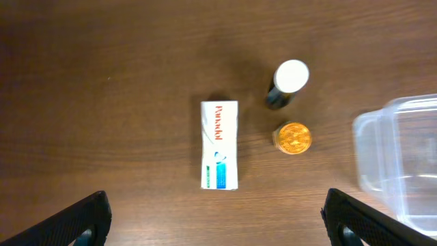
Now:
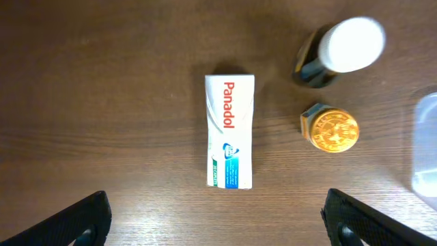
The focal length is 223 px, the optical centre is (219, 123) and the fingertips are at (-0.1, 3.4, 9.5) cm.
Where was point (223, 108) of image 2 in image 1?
[214, 125]
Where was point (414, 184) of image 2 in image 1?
[362, 184]
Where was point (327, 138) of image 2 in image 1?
[289, 143]
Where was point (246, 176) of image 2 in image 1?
[232, 178]
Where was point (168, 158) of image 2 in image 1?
[169, 169]
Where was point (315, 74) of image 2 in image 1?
[276, 97]
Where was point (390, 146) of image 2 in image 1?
[342, 154]
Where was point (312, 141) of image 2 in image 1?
[279, 147]
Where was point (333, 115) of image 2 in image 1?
[292, 126]
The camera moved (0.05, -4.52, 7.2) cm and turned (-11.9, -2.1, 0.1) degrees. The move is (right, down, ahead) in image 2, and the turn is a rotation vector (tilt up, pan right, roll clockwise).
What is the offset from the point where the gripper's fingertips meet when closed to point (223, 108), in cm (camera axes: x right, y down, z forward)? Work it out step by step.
Match in image 1: (214, 125)
Lens distortion: small
With the camera's turn undone = (214, 125) rotated by (11.9, 2.1, -0.1) degrees = (222, 78)
Shift in y = 78 - 108 = -30 px
Pixels from centre = 78 - 123 = -45 px
Depth = (focal length * move down - pixels from centre * move ahead) / shift = (223 * (-4.52) - (-45) * 7.2) / (-30) = (-1007.96 - (-324)) / (-30) = -683.96 / (-30) = 22.8 cm
Right of the camera = (x - centre x) * depth / focal length = (223 - 219) * 22.8 / 223 = 0.4 cm
Down from the camera = (y - centre y) * depth / focal length = (108 - 123) * 22.8 / 223 = -1.5 cm
Offset = (right, down, depth) - fingertips = (0.4, -1.5, 22.8) - (-0.1, 3.4, 9.5) = (0.5, -4.9, 13.3) cm
Between the fingers? no
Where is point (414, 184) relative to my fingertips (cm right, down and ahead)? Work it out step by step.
Match in image 1: (362, 184)
Lens distortion: small
With the camera's turn undone = (362, 184) rotated by (11.9, 2.1, -0.1) degrees = (369, 137)
Shift in y = 137 - 184 = -47 px
Pixels from centre = 137 - 123 = 14 px
Depth = (focal length * move down - pixels from centre * move ahead) / shift = (223 * (-4.52) - 14 * 7.2) / (-47) = (-1007.96 - 100.8) / (-47) = -1108.76 / (-47) = 23.6 cm
Right of the camera: about 21.0 cm
Down from the camera: about 6.5 cm
Offset = (right, down, depth) - fingertips = (21.0, 6.5, 23.6) - (-0.1, 3.4, 9.5) = (21.1, 3.1, 14.1) cm
Between the fingers? no
